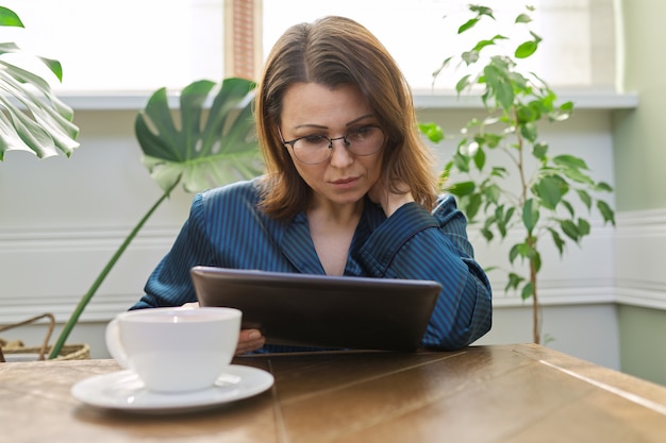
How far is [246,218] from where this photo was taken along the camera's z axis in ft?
4.69

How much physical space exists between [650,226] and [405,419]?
1832mm

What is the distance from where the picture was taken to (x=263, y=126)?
4.83 ft

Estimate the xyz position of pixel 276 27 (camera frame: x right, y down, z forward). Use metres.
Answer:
(-0.18, -0.63, 2.41)

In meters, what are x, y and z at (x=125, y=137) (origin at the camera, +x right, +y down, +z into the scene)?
(-0.64, -0.26, 2.29)

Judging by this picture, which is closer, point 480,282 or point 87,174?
point 480,282

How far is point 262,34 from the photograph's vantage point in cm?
241

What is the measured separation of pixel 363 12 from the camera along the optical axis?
94.8 inches

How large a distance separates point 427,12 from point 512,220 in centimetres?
72

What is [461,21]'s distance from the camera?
238cm

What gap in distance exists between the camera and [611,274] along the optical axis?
2.40 metres

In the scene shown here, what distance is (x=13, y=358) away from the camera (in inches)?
73.5

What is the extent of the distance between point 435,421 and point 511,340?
6.14 feet

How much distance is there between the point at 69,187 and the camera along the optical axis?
88.7 inches

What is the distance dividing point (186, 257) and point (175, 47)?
115 centimetres

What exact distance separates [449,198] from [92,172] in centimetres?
125

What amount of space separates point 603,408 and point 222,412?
1.04 ft

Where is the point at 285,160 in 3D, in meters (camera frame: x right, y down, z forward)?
(-0.09, -0.12, 1.49)

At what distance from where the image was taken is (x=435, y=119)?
2404 millimetres

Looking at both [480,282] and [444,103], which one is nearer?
[480,282]

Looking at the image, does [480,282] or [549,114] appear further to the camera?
[549,114]
